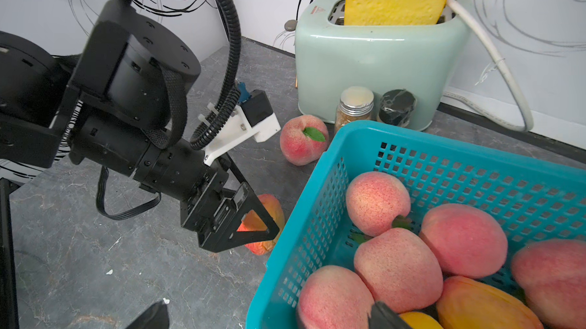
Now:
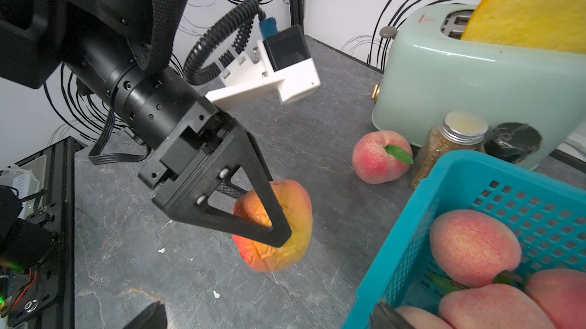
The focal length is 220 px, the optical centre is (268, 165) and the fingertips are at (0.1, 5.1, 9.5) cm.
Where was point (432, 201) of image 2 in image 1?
[334, 170]
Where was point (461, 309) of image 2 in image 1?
[363, 256]
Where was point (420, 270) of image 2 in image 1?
[344, 233]
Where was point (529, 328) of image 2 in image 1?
[407, 258]
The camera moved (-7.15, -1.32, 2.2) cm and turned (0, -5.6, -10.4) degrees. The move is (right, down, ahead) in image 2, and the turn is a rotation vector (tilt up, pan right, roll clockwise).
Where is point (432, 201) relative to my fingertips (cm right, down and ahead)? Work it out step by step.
Same point in image 1: (334, 170)
Lens distortion: small
With the camera's turn undone = (334, 170) rotated by (0, 5.6, 10.4) degrees = (356, 184)
Disparity in x = 356 - 432 = -76 px
Pixels from centre = 356 - 268 = 88 px
Depth = (focal length * move right - pixels from centre * move ahead) / disparity = (220 * (-7.15) - 88 * 2.2) / (-76) = (-1573 - 193.6) / (-76) = -1766.6 / (-76) = 23.2 cm
Right of the camera: about 17.4 cm
Down from the camera: about 3.5 cm
Offset = (right, down, depth) - fingertips = (17.4, 3.5, 23.2) - (0.1, 5.1, 9.5) = (17.3, -1.6, 13.7) cm
Between the fingers? no
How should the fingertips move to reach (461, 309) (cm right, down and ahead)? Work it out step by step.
Same point in image 1: (363, 256)
Lens distortion: small
With the camera's turn undone = (363, 256) rotated by (0, 5.6, 10.4) degrees = (370, 278)
Disparity in x = 370 - 461 = -91 px
Pixels from centre = 370 - 268 = 102 px
Depth = (focal length * move right - pixels from centre * move ahead) / disparity = (220 * (-7.15) - 102 * 2.2) / (-91) = (-1573 - 224.4) / (-91) = -1797.4 / (-91) = 19.8 cm
Right of the camera: about 17.5 cm
Down from the camera: about 12.1 cm
Offset = (right, down, depth) - fingertips = (17.5, 12.1, 19.8) - (0.1, 5.1, 9.5) = (17.4, 7.0, 10.3) cm
Between the fingers? no
